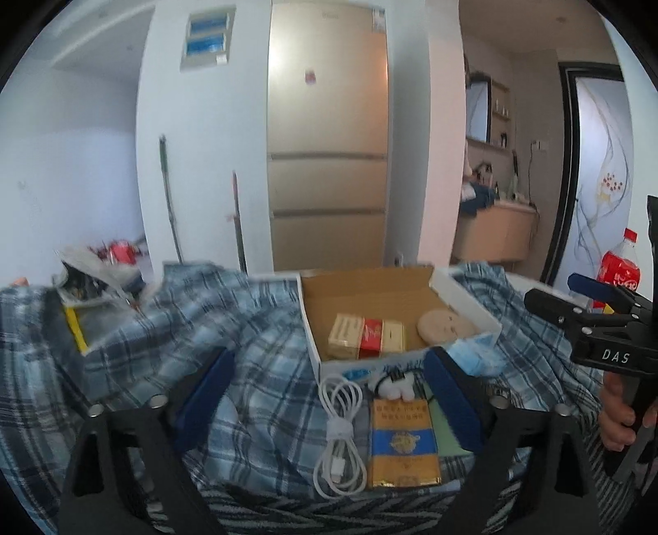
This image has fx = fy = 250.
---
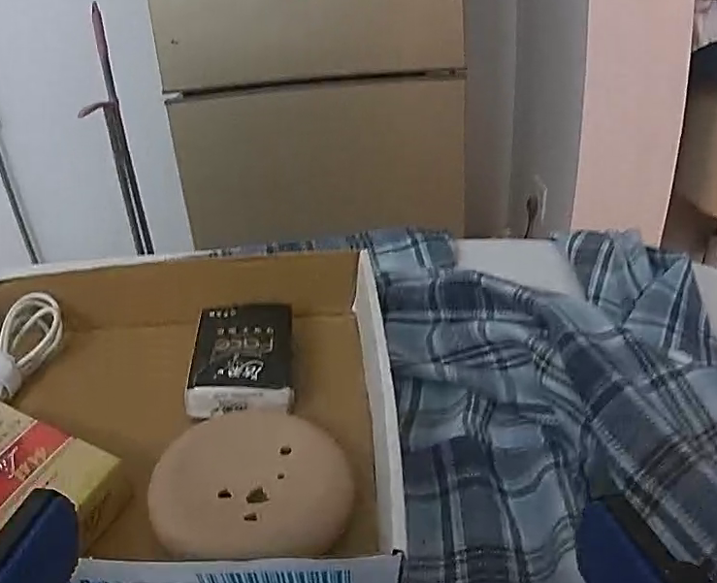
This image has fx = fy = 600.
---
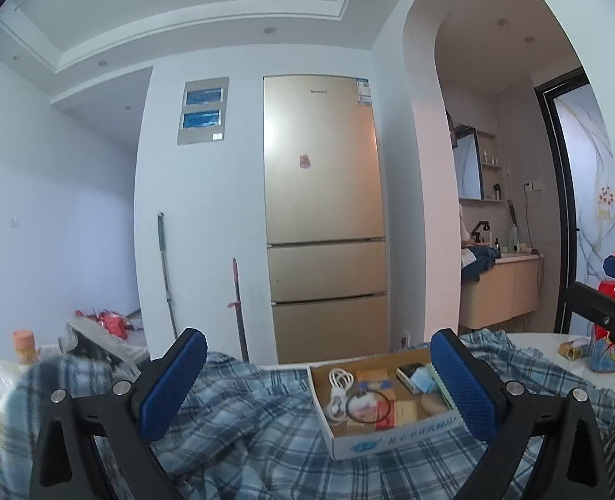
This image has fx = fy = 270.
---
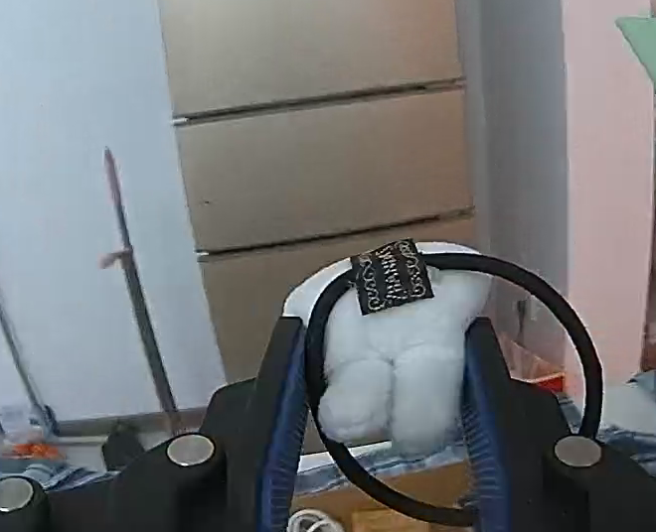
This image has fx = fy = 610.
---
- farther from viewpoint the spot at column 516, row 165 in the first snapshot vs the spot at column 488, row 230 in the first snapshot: the spot at column 516, row 165 in the first snapshot
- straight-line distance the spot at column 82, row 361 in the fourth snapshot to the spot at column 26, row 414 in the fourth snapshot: 29.8 centimeters
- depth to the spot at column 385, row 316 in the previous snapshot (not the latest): 116.5 centimeters
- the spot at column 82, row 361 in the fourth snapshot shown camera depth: 169.4 centimeters
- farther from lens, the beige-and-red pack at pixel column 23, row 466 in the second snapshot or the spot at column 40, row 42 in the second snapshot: the spot at column 40, row 42 in the second snapshot
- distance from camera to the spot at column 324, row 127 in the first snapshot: 90.3 centimeters
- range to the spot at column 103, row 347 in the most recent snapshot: 168.6 centimeters
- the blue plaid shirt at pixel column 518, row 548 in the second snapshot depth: 20.5 centimeters
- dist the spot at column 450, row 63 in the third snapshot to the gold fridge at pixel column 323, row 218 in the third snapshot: 167.6 centimeters
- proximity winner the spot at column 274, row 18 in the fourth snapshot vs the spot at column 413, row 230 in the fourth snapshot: the spot at column 274, row 18 in the fourth snapshot
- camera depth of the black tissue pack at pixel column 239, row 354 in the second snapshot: 27.1 centimeters
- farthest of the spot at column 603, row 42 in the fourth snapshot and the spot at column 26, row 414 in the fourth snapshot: the spot at column 26, row 414 in the fourth snapshot
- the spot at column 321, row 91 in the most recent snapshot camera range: 101.7 centimeters
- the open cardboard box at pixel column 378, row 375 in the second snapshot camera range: 24.3 centimeters
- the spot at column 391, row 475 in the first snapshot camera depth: 13.8 centimeters
